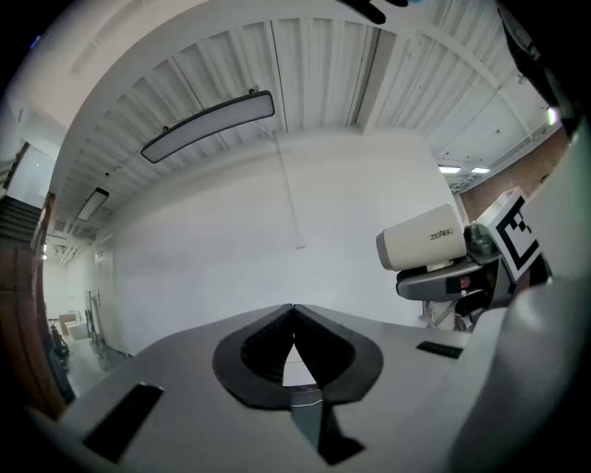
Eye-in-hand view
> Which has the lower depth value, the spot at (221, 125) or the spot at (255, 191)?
The spot at (221, 125) is closest.
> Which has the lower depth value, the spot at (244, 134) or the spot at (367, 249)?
The spot at (367, 249) is closest.
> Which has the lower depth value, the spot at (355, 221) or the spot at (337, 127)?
The spot at (355, 221) is closest.
